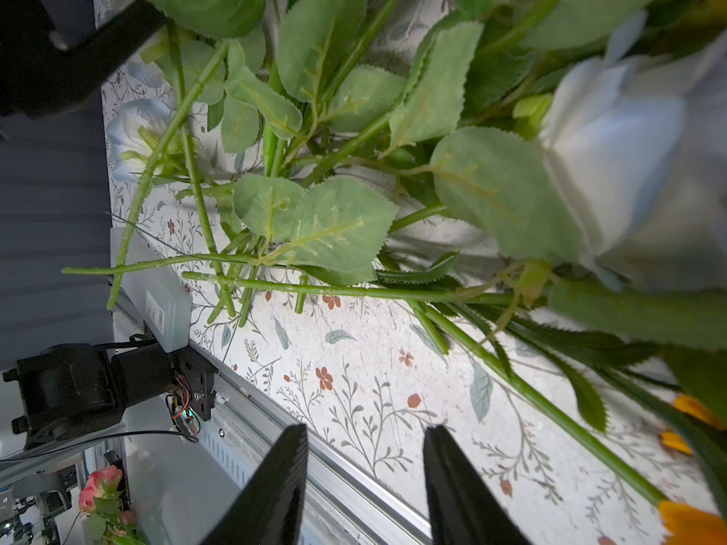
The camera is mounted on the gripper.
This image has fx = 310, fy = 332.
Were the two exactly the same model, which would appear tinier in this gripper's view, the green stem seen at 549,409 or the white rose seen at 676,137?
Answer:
the green stem
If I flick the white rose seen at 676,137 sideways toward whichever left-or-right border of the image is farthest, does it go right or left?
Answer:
left
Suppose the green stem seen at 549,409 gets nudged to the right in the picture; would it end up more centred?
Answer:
no
